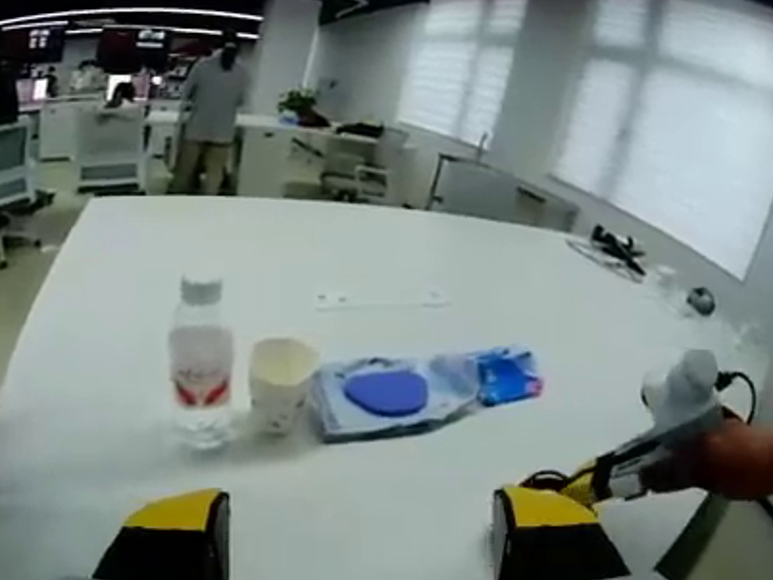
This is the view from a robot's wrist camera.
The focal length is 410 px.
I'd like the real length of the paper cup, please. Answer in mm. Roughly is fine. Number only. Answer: 97
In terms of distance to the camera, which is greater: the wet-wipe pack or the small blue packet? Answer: small blue packet
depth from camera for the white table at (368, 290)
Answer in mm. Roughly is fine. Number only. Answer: 745
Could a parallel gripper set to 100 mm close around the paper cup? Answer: yes
